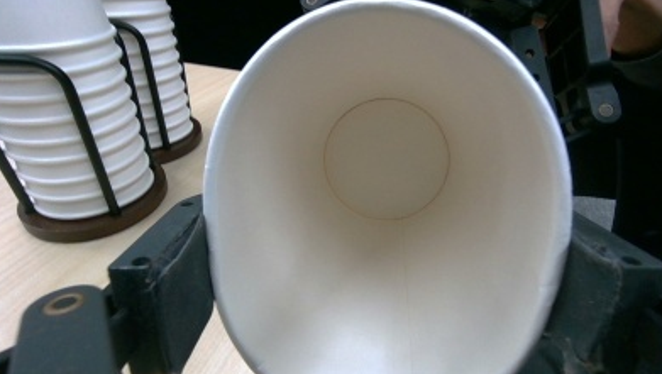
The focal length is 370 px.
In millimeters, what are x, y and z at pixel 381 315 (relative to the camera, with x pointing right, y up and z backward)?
(15, -38, -107)

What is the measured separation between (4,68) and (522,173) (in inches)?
10.56

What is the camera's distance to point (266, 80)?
8.0 cm

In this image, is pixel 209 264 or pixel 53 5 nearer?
pixel 209 264

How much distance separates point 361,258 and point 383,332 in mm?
45

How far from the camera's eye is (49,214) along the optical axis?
0.868ft

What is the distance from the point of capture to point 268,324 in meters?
0.089

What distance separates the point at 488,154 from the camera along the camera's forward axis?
0.318 feet

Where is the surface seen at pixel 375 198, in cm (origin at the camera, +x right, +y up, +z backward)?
(2.0, -0.5, -16.8)

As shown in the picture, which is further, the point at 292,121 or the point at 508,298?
the point at 292,121

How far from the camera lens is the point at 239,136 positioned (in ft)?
0.271

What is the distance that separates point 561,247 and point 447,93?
0.168ft

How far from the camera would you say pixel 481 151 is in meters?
0.103

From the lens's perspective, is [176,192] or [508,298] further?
[176,192]

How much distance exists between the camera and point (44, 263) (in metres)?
0.251

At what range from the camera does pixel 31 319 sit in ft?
0.189

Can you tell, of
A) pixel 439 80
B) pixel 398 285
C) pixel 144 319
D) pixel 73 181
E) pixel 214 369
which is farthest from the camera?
pixel 73 181

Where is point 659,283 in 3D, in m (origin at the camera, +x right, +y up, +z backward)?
(0.053, -0.016, -0.059)

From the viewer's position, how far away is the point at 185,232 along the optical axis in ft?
0.250

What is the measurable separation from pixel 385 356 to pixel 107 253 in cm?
24.0

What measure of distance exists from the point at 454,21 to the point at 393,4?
12mm

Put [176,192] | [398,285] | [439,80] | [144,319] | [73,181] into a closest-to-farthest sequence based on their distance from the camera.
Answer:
1. [144,319]
2. [439,80]
3. [398,285]
4. [73,181]
5. [176,192]

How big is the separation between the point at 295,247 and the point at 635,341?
8.5cm
